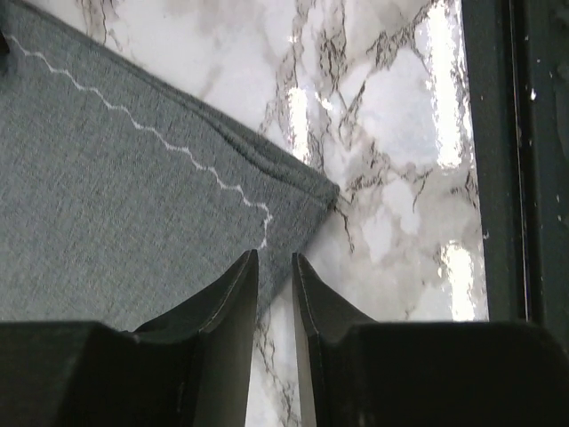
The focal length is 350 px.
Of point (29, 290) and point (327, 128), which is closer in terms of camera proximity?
point (327, 128)

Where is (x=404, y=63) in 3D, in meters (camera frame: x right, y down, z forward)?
(0.057, -0.075, 0.169)

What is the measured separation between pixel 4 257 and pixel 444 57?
0.287 m

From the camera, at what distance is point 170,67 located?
0.198 meters

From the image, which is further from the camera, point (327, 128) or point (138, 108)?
point (138, 108)

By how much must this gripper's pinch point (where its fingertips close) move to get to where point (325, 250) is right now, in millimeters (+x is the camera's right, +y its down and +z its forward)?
(26, -2, 29)

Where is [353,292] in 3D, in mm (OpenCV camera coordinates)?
(33, 37, 175)

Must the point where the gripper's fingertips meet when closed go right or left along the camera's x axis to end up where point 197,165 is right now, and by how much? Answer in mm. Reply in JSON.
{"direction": "left", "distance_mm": 42}

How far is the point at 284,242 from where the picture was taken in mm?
178

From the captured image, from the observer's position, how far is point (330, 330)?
70 mm

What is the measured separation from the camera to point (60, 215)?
0.701ft

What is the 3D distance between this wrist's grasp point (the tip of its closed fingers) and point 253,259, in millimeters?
14

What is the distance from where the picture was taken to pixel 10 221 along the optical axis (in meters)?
0.225

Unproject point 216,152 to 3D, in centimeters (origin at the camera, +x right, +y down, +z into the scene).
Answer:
(-3.7, -3.5, 18.5)

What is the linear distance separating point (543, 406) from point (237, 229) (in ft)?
0.529

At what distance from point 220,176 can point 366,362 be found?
0.162m

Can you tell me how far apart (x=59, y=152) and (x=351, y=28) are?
0.618 ft

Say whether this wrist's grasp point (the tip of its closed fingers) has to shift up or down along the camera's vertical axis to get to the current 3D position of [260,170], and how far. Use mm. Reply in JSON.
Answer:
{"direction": "up", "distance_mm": 43}

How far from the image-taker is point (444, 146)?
16.5 centimetres

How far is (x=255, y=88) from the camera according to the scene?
0.186 m

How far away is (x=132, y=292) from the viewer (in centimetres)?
19.8

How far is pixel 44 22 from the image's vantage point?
0.215 metres

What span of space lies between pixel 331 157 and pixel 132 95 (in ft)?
0.404

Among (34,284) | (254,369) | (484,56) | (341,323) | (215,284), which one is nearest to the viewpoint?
(341,323)

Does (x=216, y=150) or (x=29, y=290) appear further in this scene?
(x=29, y=290)

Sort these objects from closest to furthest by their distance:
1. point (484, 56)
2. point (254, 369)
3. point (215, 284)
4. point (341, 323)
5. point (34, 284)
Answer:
point (341, 323)
point (215, 284)
point (484, 56)
point (254, 369)
point (34, 284)
